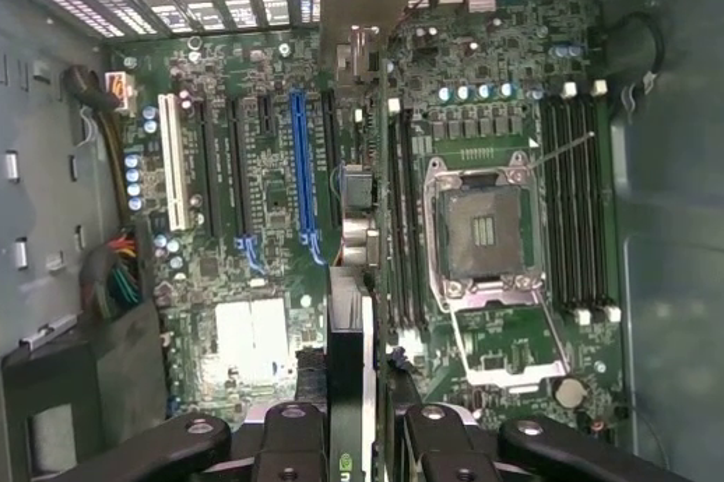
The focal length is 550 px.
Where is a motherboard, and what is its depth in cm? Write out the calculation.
Pixel: (454, 178)
Edge pixels: (151, 233), (611, 197)
Span in the image = sqrt((611 - 151)^2 + (233 - 197)^2) = 461 px
Actual span ≈ 30.5 cm
Distance = focal length * actual span / span in the image = 550 * 30.5 / 461 = 36.4 cm
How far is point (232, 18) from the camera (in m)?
0.333
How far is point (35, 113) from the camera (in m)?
0.262
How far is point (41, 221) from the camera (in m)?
0.260
